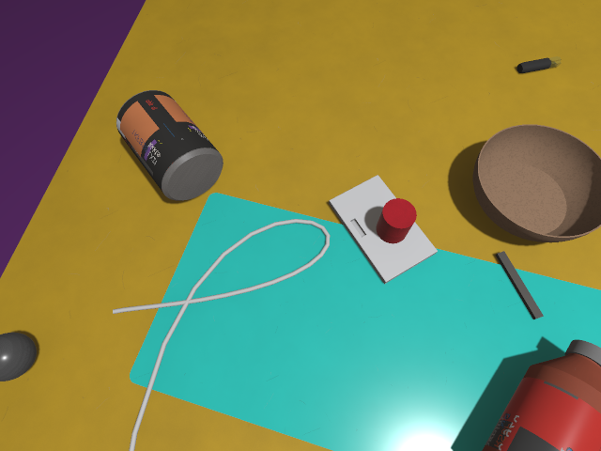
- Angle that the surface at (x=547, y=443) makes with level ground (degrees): 23
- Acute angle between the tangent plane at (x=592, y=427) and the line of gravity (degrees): 78
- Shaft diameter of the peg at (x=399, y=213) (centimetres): 3
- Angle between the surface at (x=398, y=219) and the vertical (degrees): 90
